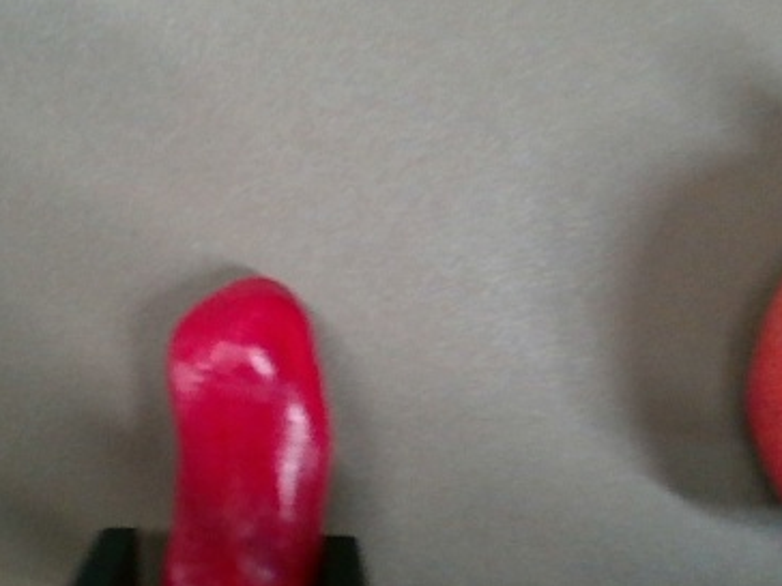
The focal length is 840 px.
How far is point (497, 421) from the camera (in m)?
0.16
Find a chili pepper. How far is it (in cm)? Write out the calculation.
Position in the image: (241, 524)
Endpoints: (170, 538), (320, 544)
Size in pixels = √((320 - 170)² + (544 - 538)²) = 150 px
Real size ≈ 2.5 cm
Distance = focal length × real size / size in pixels = 840 × 2.5 / 150 = 14.0 cm
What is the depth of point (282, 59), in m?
0.15
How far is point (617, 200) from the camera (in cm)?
15.7
